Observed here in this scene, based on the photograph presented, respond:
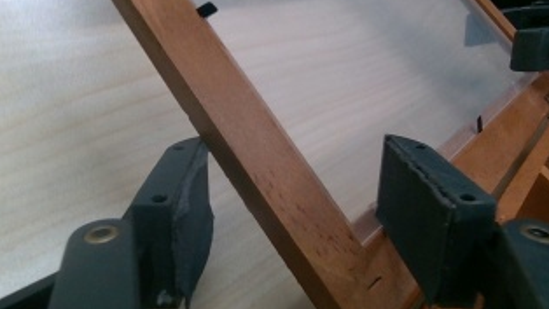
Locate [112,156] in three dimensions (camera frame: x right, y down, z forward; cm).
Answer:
(-6.0, 0.1, 13.6)

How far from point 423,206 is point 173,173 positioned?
0.167ft

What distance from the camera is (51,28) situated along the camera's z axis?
0.156 meters

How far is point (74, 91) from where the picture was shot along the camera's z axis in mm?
144

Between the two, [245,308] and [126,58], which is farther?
[126,58]

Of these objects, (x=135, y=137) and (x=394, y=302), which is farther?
(x=135, y=137)

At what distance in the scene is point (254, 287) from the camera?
0.133m

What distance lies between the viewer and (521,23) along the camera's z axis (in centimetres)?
27.2

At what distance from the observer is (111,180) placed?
13.0cm

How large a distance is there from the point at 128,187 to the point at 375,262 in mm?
86

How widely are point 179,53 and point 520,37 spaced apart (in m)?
0.209

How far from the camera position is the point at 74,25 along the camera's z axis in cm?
16.3

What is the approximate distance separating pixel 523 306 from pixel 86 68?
16.0 cm

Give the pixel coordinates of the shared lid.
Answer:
(271, 168)

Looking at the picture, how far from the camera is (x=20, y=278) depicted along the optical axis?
0.102 m

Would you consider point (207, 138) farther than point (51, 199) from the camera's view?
No

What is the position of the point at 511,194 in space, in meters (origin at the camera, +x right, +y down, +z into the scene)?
(0.080, 0.013, 0.131)

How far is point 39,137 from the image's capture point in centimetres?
12.7
